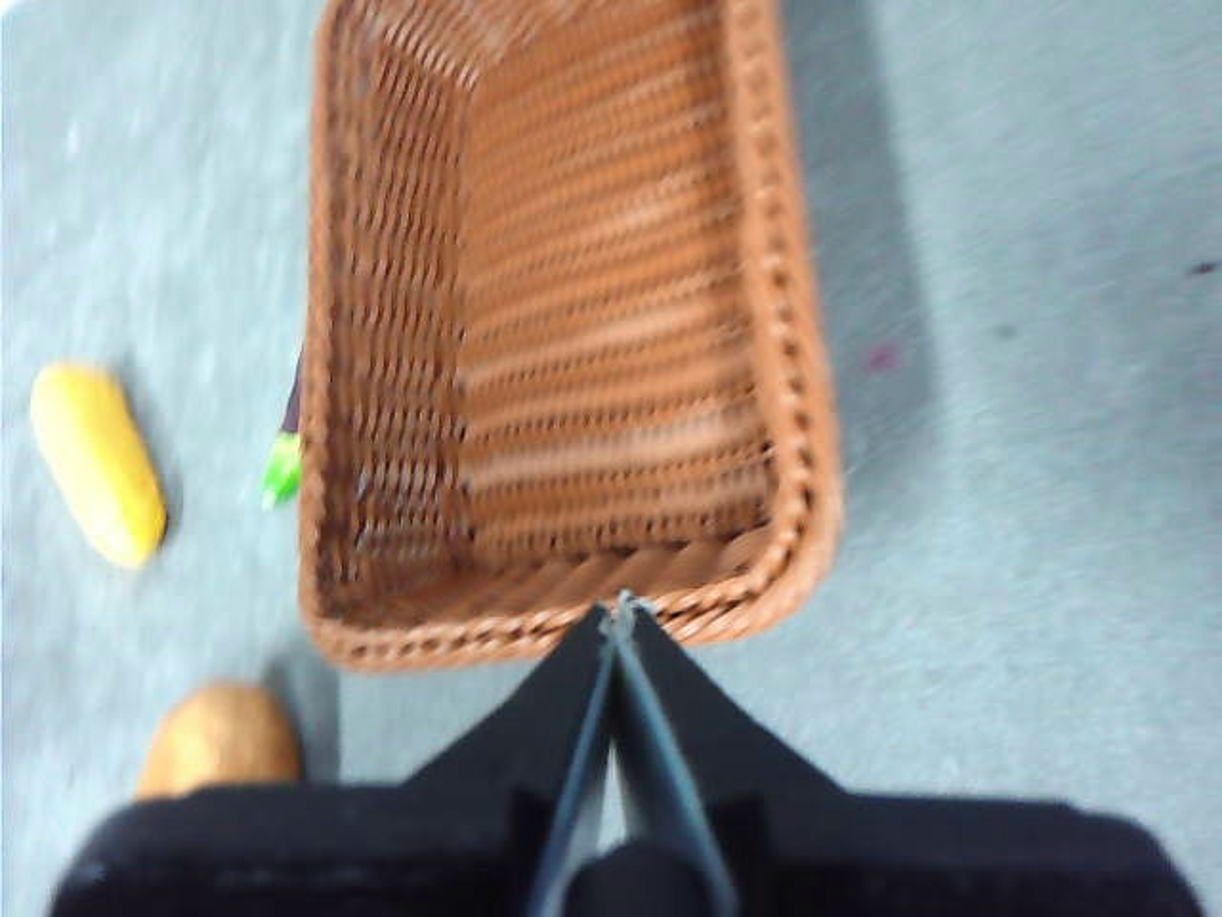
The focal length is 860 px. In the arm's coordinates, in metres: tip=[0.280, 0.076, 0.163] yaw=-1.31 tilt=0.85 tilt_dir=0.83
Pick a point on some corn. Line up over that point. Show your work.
Corn: at (96, 465)
Spot straight below the gripper: (882, 678)
Offset right in the image ~ -0.371 m
Offset up in the image ~ 0.108 m
Image right, in the arm's axes = (cos(yaw), sin(yaw)) = (cos(-1.31), sin(-1.31)) = (0.258, -0.966)
Image up, in the arm's axes = (-sin(yaw), cos(yaw)) = (0.966, 0.258)
Move = offset right * image right + offset up * image up = -0.371 * (0.258, -0.966) + 0.108 * (0.966, 0.258) = (0.009, 0.386) m
New position = tip + move = (0.280, 0.076) + (0.009, 0.386) = (0.289, 0.462) m
Length of the move = sqrt(0.009**2 + 0.386**2) = 0.386 m
Lined up already (within 0.02 m)? 0.386 >= 0.02, so no
